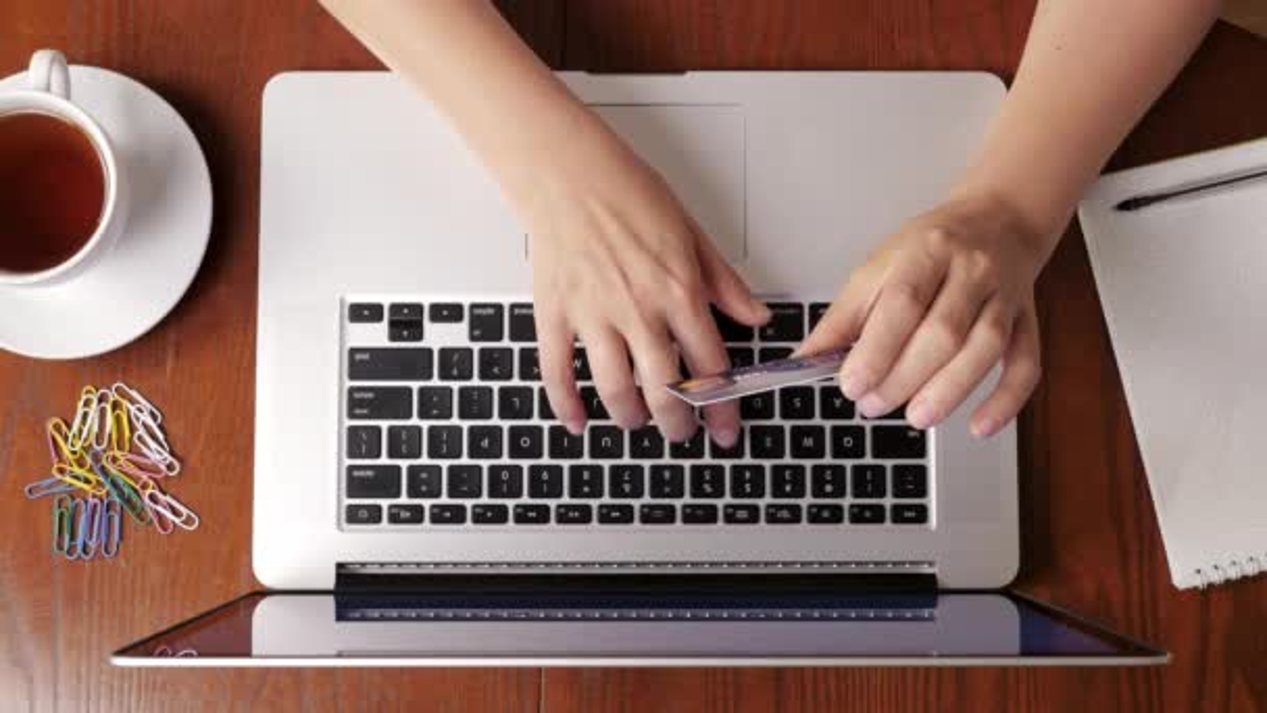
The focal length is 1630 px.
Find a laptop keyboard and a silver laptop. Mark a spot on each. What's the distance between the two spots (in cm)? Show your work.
Laptop keyboard: at (607, 476), depth ≈ 77.8 cm
Silver laptop: at (607, 507), depth ≈ 77.8 cm
Gap across the image ≈ 1.5 cm
Depth gap = 77.8 − 77.8 = 0.0 cm
Straight-line distance = √(gap across the image² + depth gap²) = √(1.5² + 0.0²) = 1.5 cm
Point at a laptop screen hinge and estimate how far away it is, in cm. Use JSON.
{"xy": [640, 578], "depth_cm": 78.0}
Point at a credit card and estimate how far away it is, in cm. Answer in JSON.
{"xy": [757, 378], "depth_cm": 68.7}
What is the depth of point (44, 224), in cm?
76.6
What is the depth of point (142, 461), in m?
0.799
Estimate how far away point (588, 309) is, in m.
0.737
